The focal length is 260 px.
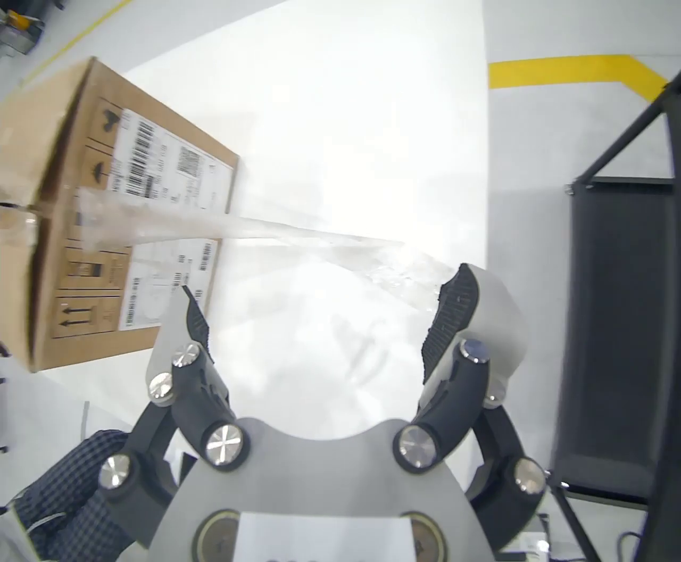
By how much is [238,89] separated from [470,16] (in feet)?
0.917

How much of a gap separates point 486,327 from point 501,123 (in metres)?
0.991

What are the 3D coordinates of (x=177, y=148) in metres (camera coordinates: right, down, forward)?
(-0.160, -0.132, 0.269)

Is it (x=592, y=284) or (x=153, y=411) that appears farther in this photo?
(x=592, y=284)

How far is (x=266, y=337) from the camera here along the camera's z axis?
29.1cm

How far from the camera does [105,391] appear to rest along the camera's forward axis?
393mm

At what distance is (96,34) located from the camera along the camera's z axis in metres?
1.955

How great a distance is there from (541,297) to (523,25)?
0.915 m

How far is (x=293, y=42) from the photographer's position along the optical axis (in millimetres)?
301

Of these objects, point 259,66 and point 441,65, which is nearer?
point 441,65

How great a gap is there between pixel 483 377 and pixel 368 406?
200 millimetres

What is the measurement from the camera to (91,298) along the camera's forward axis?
22.4 centimetres

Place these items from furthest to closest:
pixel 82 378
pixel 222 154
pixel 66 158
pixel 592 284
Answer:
pixel 592 284, pixel 82 378, pixel 222 154, pixel 66 158

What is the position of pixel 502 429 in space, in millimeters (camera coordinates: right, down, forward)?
(54, 48, 74)

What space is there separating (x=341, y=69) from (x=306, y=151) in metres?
0.099

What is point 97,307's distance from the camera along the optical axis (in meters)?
0.229

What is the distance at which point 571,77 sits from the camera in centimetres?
69.0

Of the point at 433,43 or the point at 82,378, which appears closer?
the point at 433,43

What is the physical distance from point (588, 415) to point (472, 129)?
2.584 feet

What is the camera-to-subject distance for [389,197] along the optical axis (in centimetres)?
24.5

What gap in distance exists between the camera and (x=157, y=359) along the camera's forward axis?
0.280 feet

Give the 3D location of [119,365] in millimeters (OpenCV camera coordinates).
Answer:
(-319, 145, 385)

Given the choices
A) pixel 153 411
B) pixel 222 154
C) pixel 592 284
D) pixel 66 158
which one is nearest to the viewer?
pixel 153 411
